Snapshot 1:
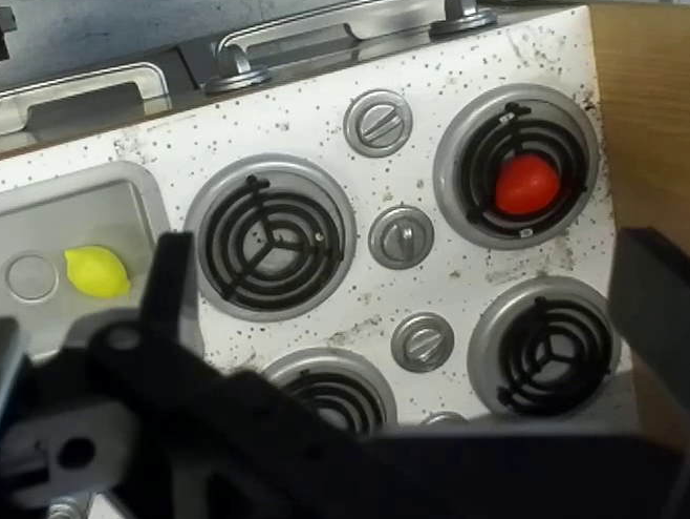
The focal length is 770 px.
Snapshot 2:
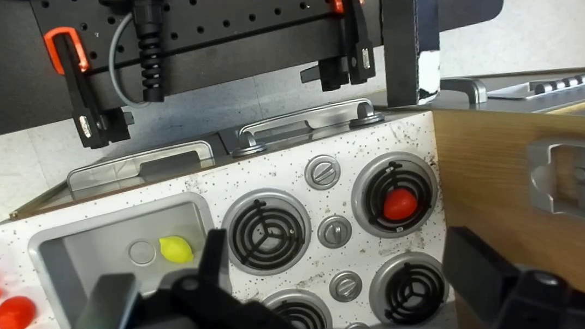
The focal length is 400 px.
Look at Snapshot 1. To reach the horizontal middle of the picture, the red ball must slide left.
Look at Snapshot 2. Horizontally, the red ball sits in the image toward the right.
